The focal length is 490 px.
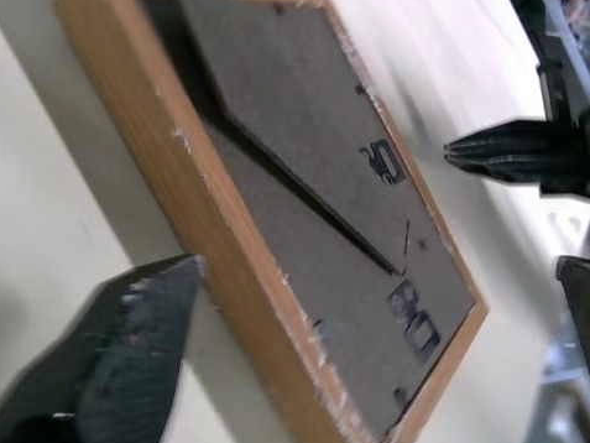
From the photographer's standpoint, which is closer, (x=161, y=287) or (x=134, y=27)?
(x=161, y=287)

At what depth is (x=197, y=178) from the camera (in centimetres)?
12.9

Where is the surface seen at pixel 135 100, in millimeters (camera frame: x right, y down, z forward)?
(-42, -32, 133)

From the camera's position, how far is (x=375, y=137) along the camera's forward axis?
20.7 centimetres

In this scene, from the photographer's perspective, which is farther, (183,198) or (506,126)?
(506,126)

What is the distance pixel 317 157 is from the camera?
16.6cm

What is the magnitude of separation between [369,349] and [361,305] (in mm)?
15

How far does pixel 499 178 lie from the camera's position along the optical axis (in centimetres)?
24.6

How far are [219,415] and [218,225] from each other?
0.052 metres

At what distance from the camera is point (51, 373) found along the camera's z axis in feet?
0.206

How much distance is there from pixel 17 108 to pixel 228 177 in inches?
2.12

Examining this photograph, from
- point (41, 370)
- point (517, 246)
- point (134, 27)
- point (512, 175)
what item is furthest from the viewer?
point (517, 246)

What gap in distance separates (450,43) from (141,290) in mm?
386

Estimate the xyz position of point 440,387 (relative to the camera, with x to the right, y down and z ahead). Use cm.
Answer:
(5.4, 6.2, 17.6)

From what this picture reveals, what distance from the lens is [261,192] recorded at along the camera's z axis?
0.465ft

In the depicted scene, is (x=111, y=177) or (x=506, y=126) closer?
(x=111, y=177)

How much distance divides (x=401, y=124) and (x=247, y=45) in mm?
145

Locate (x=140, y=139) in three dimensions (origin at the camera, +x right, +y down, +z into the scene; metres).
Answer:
(-0.042, -0.022, 0.137)

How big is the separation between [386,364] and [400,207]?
7.1cm

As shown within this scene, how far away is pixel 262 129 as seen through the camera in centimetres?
14.7

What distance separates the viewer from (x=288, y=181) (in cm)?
15.3

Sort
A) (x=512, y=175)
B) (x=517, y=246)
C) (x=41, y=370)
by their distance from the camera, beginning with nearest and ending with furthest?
(x=41, y=370) → (x=512, y=175) → (x=517, y=246)

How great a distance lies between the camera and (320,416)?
0.437 ft
